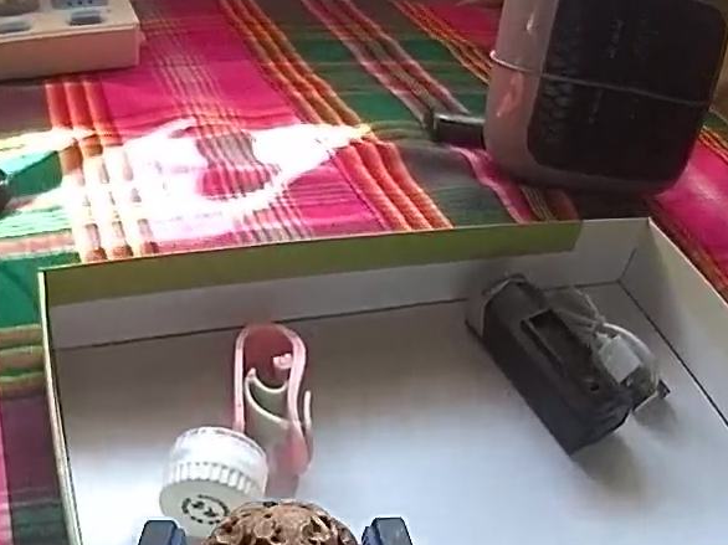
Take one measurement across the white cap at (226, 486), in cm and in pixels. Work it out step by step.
Real size ~ 2.6 cm
Edges: (163, 474), (265, 494)
Size in pixels = sqrt((265 - 163)**2 + (494 - 474)**2) = 104 px
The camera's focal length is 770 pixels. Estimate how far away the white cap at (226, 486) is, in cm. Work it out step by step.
Distance from the camera = focal length * real size / size in pixels = 770 * 2.6 / 104 = 19.2 cm
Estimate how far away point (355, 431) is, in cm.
23.8
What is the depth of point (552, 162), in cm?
34.1
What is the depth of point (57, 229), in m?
0.29
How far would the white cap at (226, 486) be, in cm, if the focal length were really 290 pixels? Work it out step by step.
Distance from the camera = focal length * real size / size in pixels = 290 * 2.6 / 104 = 7.2 cm
